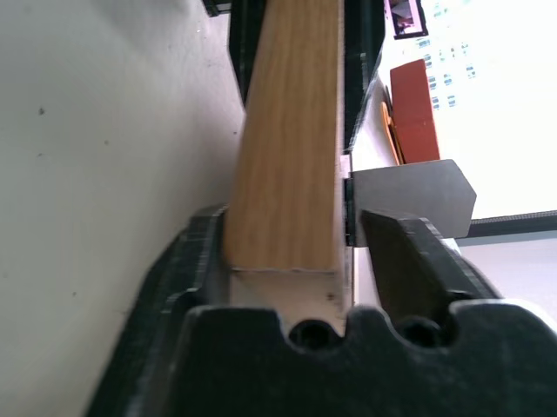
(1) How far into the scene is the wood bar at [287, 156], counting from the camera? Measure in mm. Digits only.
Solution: 86
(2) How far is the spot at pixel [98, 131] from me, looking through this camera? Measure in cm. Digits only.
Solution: 10.0
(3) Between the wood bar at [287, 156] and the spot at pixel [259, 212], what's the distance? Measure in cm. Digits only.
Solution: 1.6
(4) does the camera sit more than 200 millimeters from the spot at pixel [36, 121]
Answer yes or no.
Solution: no
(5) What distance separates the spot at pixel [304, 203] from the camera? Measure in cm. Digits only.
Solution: 8.0
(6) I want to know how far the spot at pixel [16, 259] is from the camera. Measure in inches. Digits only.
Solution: 3.0
